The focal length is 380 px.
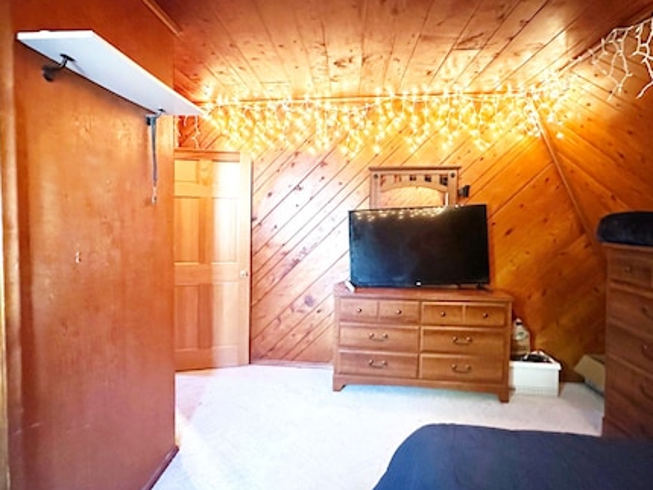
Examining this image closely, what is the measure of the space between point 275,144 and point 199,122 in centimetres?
76

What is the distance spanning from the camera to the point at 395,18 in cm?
199

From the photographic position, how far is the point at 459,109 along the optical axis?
341cm

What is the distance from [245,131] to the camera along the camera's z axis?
3469mm

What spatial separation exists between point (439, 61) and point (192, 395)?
3.07 m

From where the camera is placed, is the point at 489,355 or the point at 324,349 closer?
the point at 489,355

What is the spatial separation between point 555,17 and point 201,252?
2980 mm

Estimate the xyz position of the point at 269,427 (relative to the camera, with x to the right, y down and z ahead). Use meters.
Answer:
(-0.40, 1.23, 2.56)

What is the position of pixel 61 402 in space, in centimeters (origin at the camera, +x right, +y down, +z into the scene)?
(-93, 55, 124)

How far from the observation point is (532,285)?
353cm

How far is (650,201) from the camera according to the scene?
2568mm

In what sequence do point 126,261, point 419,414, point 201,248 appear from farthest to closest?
1. point 201,248
2. point 419,414
3. point 126,261

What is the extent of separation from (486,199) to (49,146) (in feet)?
10.7

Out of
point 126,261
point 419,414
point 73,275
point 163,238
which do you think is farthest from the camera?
point 419,414

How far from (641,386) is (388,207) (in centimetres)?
206

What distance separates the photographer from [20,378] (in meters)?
1.06

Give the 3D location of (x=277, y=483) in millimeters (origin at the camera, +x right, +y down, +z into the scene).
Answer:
(-279, 1269, 2029)

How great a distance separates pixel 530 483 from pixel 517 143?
2932 mm

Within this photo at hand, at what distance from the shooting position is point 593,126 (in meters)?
2.65

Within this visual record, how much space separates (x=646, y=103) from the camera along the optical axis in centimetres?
209

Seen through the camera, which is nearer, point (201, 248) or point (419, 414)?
point (419, 414)

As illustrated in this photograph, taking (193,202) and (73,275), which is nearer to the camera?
(73,275)

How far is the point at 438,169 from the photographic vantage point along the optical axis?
347 centimetres
